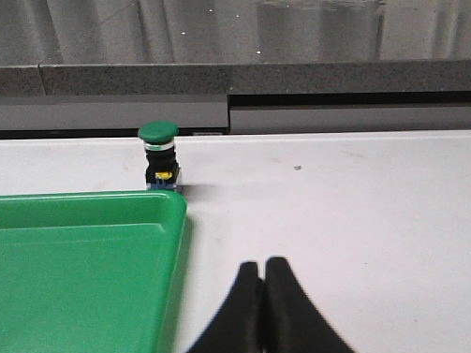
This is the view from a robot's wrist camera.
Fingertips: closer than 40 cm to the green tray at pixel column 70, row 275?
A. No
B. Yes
B
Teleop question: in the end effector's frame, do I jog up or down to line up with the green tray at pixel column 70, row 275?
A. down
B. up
A
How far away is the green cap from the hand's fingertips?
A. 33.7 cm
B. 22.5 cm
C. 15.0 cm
A
